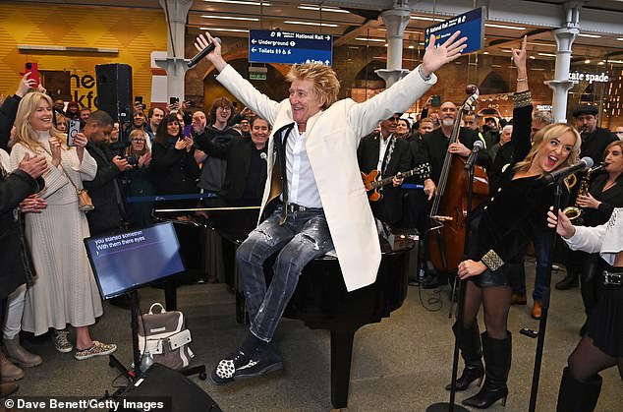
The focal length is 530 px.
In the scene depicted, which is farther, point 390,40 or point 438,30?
point 390,40

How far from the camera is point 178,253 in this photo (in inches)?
121

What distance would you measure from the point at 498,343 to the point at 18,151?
10.1 feet

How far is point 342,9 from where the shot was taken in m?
12.0

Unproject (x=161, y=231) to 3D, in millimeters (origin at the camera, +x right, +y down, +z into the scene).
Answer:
(-859, 146, 3025)

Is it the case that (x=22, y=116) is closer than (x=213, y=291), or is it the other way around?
(x=22, y=116)

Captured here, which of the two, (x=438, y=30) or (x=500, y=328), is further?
(x=438, y=30)

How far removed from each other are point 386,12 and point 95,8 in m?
6.53

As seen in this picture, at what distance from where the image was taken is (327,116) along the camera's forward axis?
8.48 ft

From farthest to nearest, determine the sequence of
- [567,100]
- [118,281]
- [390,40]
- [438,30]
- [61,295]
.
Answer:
[567,100], [390,40], [438,30], [61,295], [118,281]

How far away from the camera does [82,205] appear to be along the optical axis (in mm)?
3551

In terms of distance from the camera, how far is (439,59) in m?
2.26

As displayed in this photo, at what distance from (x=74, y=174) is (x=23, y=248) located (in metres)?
0.66

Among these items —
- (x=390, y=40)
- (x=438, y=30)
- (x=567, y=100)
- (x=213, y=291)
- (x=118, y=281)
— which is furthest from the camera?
(x=567, y=100)

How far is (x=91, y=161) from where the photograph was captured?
3.66 meters

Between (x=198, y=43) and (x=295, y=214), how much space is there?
113cm

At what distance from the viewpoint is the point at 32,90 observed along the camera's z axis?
3410 mm

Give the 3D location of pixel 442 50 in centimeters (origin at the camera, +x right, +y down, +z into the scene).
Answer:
(57, -67, 229)

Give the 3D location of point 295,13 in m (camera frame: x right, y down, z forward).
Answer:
(-0.38, -4.51, 12.35)

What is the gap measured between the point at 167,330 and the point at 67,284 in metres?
0.76

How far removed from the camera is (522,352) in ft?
12.7

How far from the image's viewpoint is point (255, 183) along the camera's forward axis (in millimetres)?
4688

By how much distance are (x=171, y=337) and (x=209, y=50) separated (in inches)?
70.2
